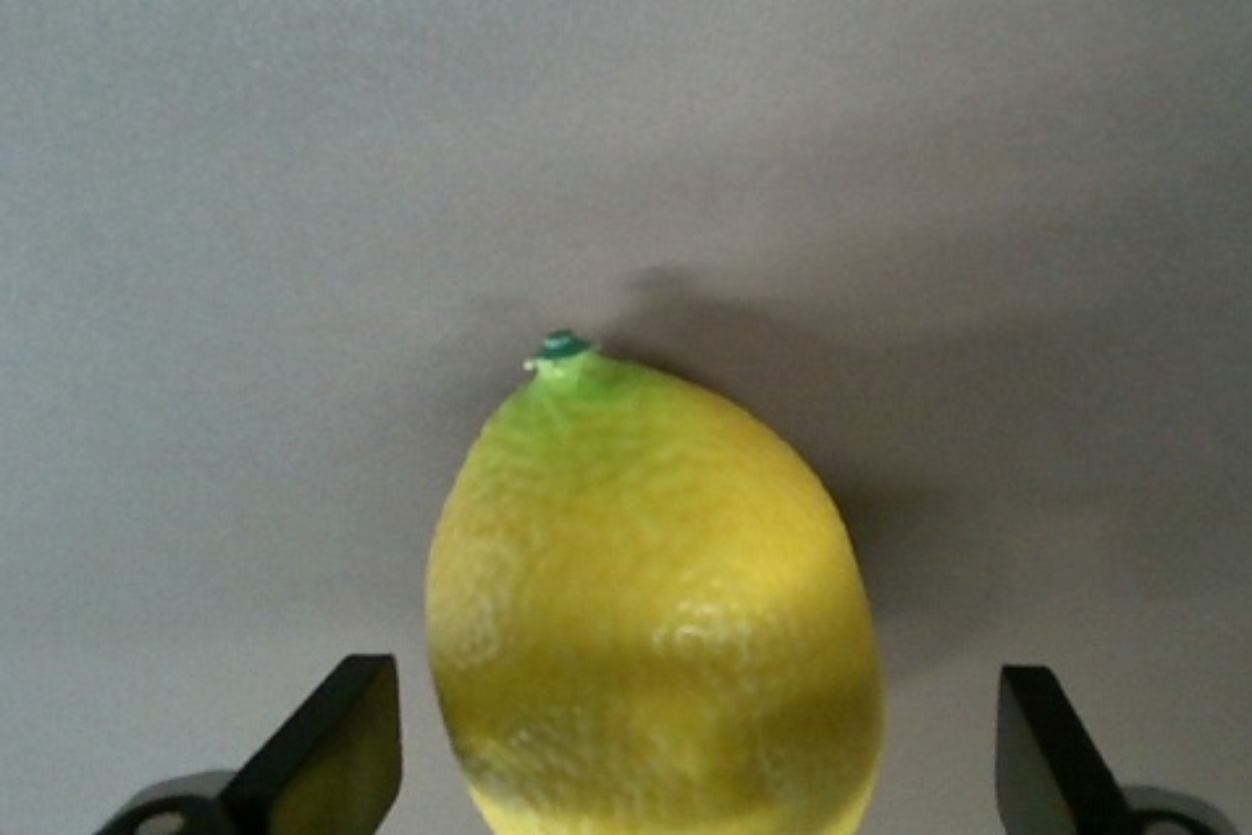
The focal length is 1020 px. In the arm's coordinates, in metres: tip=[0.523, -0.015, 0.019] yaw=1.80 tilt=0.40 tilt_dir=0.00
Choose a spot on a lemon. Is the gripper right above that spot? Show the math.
Lemon: pixel (649, 649)
Going straight down, the gripper lands at: (700, 713)
Error right in the image ≈ 0.000 m
Error up in the image ≈ 0.042 m
Image right, in the arm's axes = (cos(yaw), sin(yaw)) = (cos(1.80), sin(1.80)) = (-0.227, 0.974)
Image up, in the arm's axes = (-sin(yaw), cos(yaw)) = (-0.974, -0.227)
Move = error right × image right + error up × image up = 0.000 × (-0.227, 0.974) + 0.042 × (-0.974, -0.227) = (-0.041, -0.010) m
Goal = tip + move = (0.523, -0.015) + (-0.041, -0.010) = (0.482, -0.025) m
Length of the move = √((-0.041)² + (-0.010)²) = 0.042 m
Lined up (within 0.02 m)? 0.042 ≥ 0.02, so no
